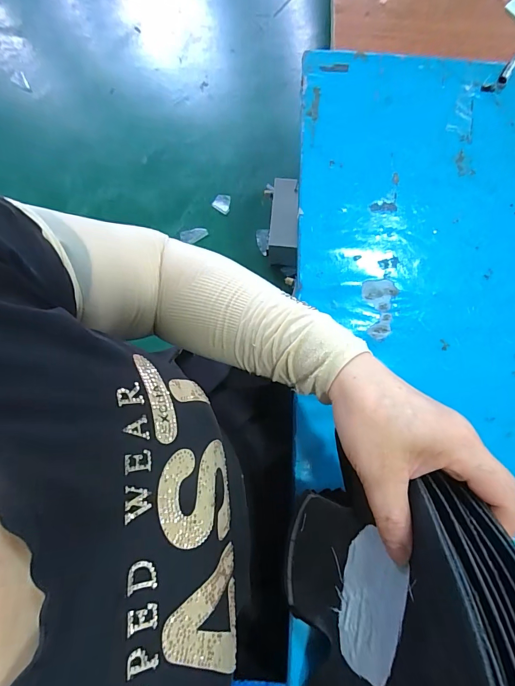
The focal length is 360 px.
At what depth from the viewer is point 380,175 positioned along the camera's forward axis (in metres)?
0.40

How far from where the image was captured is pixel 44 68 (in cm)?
155.3

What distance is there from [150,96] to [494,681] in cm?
169.5

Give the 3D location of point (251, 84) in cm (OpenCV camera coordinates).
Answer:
(-0.5, -91.3, 140.9)

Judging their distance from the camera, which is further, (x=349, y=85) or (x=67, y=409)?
(x=349, y=85)

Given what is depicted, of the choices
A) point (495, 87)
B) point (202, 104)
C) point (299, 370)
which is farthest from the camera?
point (202, 104)

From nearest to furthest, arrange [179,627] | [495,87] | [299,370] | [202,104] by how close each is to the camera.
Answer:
1. [179,627]
2. [299,370]
3. [495,87]
4. [202,104]

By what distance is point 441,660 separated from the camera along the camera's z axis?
153mm

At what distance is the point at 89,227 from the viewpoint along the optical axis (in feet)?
0.94

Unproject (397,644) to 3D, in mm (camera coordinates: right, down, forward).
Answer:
(82, 177, 187)

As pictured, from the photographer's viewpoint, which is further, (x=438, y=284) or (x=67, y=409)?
(x=438, y=284)

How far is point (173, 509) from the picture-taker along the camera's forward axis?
7.67 inches

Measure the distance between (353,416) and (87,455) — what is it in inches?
5.47

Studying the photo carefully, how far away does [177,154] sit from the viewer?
1347 millimetres

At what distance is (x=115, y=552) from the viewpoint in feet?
0.56

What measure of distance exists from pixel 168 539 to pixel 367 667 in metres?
0.16

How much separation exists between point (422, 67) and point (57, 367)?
503 millimetres

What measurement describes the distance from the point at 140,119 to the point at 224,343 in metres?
1.48

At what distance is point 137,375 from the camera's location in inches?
8.31

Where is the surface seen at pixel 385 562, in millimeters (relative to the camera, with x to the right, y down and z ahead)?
(81, 139, 206)

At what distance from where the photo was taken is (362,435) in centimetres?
20.0

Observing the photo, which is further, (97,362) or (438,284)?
(438,284)

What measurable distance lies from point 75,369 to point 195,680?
165 millimetres
